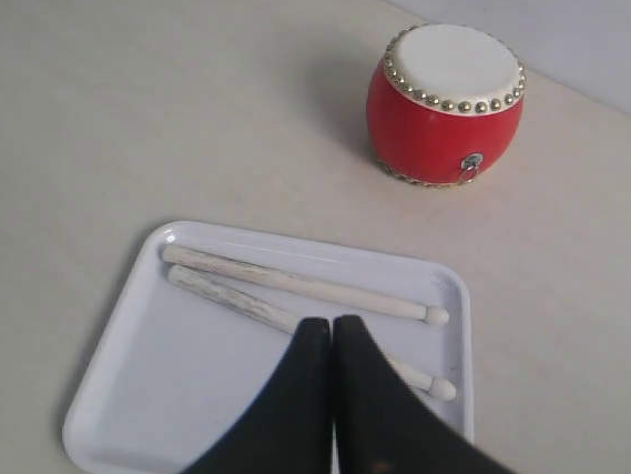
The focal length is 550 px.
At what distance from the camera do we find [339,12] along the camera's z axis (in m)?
0.68

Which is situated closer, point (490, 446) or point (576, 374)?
point (490, 446)

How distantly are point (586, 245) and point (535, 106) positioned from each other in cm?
18.6

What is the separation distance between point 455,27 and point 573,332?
0.915 feet

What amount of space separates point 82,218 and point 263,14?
350 mm

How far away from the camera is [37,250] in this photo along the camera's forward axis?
44.4 centimetres

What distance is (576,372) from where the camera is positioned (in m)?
0.41

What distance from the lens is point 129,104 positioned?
1.807ft

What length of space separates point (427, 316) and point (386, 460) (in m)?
0.37

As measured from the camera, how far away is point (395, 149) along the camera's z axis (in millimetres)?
479

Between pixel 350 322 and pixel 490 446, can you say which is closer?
pixel 350 322

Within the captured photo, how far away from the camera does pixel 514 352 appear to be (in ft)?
1.36

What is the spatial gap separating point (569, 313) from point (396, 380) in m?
0.40

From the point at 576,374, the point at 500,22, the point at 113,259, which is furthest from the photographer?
the point at 500,22

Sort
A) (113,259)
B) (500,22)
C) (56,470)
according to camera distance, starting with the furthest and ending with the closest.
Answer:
(500,22) → (113,259) → (56,470)

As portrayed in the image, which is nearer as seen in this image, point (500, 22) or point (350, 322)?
point (350, 322)

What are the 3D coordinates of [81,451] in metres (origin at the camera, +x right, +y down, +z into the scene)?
(-0.146, 0.134, 0.356)

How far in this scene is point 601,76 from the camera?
578mm

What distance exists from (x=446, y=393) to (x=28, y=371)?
0.29m

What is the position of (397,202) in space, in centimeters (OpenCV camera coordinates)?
(7.5, -3.1, 49.6)

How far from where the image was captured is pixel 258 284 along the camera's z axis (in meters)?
0.44

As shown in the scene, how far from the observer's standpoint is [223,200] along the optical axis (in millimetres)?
485

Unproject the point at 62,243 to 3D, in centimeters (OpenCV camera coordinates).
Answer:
(-20.4, 0.5, 44.9)
